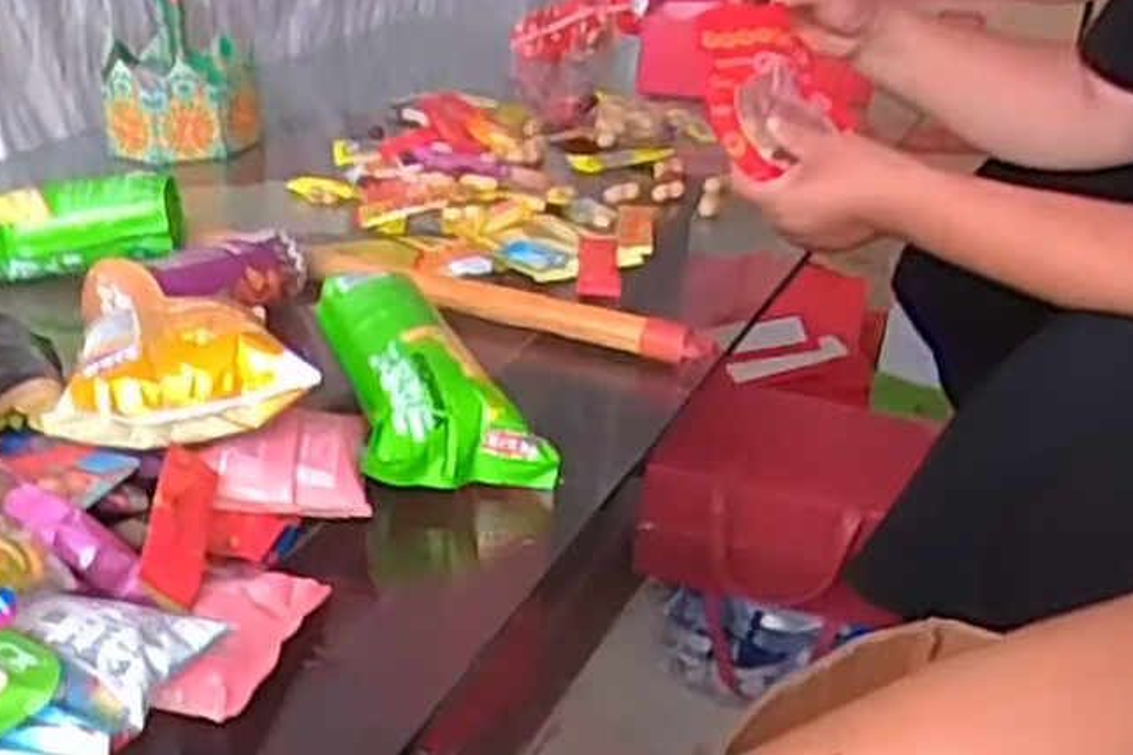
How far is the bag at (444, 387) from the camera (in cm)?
77.5
